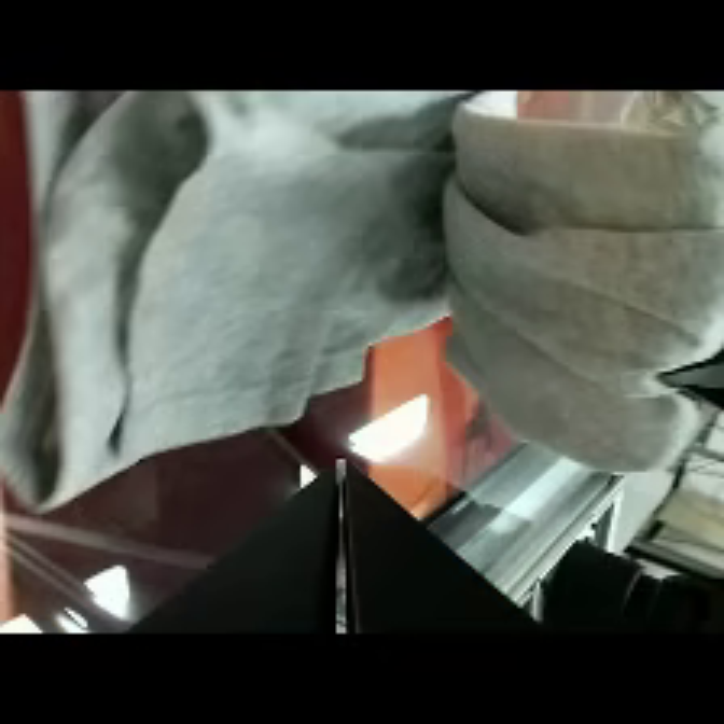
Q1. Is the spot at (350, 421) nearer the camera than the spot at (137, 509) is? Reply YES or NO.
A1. NO

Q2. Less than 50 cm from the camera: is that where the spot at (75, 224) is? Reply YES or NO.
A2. YES

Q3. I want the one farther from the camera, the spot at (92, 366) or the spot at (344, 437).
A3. Comparing the spot at (92, 366) with the spot at (344, 437), the object at greater depth is the spot at (344, 437).

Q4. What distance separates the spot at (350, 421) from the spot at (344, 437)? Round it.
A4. From the spot at (350, 421) to the spot at (344, 437) it is 1 cm.

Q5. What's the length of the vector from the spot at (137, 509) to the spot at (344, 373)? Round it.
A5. Straight-line distance, the spot at (137, 509) to the spot at (344, 373): 13 cm.

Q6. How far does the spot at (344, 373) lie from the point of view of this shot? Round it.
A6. The camera sees the spot at (344, 373) at a depth of 39 cm.

